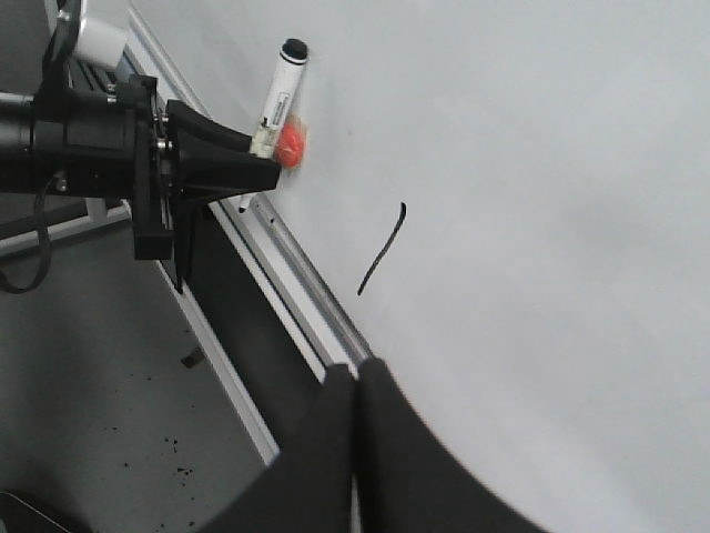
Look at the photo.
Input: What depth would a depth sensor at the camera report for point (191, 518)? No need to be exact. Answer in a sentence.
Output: Seen from the camera, point (191, 518) lies at a depth of 1.03m.
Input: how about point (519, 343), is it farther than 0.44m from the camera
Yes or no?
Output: No.
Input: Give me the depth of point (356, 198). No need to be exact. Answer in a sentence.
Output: The depth of point (356, 198) is 0.32m.
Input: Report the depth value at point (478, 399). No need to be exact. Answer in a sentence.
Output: The camera depth at point (478, 399) is 0.29m.
